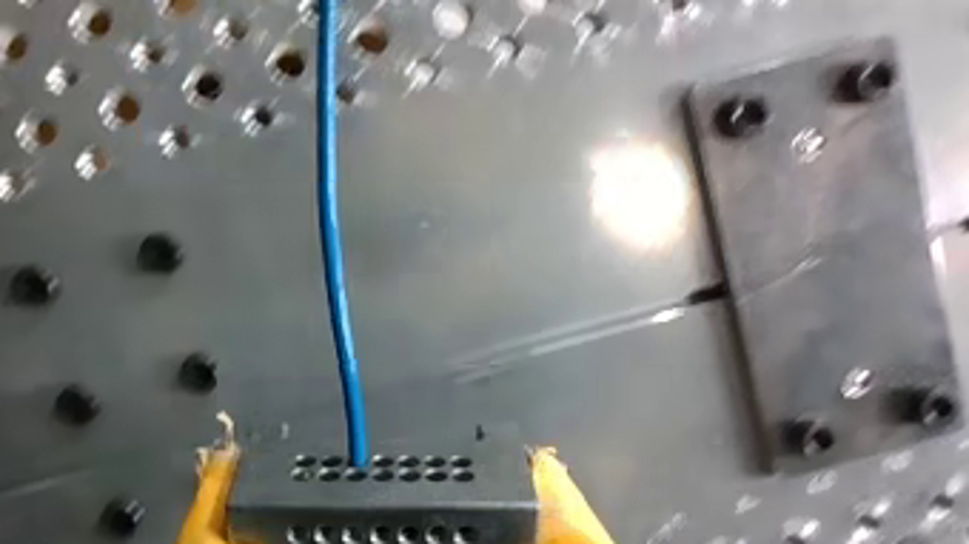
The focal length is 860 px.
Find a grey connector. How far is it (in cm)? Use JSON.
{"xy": [380, 505], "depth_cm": 10.8}
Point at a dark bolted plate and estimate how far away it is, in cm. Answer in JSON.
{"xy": [822, 257], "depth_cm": 20.7}
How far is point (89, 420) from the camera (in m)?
0.21
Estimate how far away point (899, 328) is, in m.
0.21
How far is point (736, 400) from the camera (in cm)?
21.6
